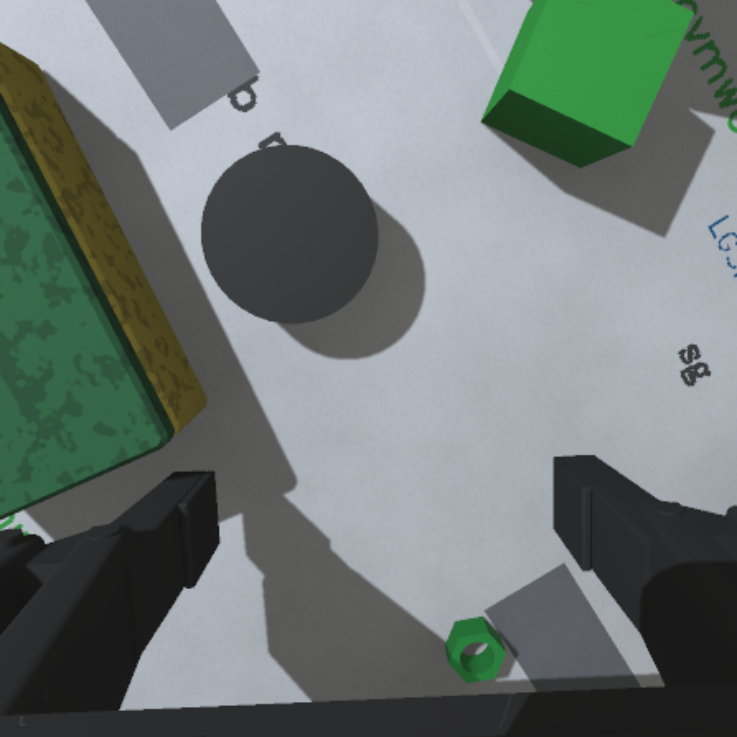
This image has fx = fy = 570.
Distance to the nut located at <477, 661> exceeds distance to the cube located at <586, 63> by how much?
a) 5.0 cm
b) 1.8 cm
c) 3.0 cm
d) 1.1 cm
a
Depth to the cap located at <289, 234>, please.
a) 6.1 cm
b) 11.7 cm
b
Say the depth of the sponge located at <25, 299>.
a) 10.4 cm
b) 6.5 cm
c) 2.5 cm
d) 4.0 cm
a
